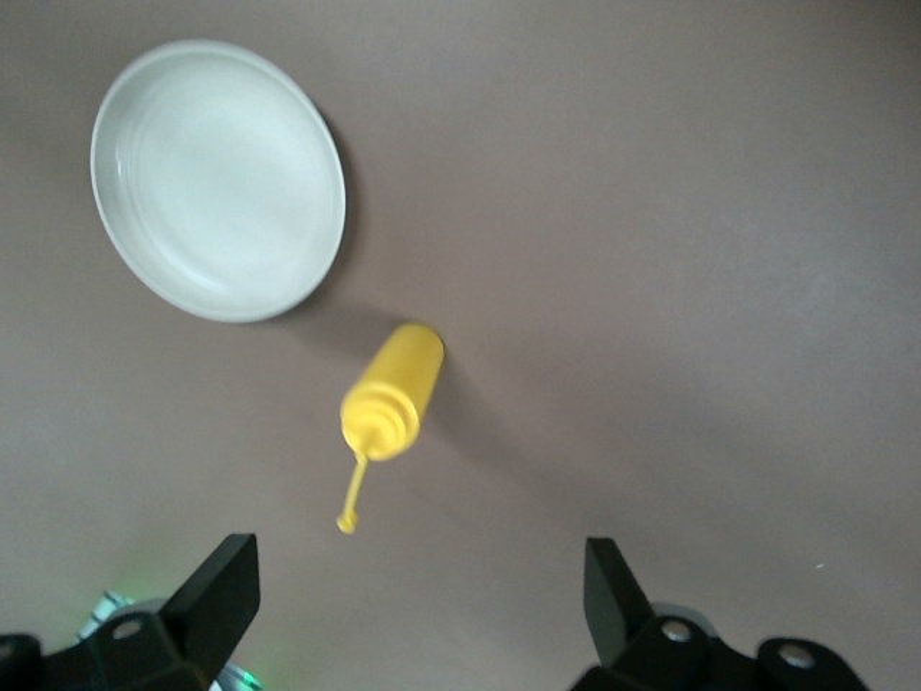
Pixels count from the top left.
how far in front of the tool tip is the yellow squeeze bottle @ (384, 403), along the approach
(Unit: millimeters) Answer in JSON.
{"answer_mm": 168}
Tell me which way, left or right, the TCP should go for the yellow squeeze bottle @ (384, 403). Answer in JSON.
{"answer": "left"}
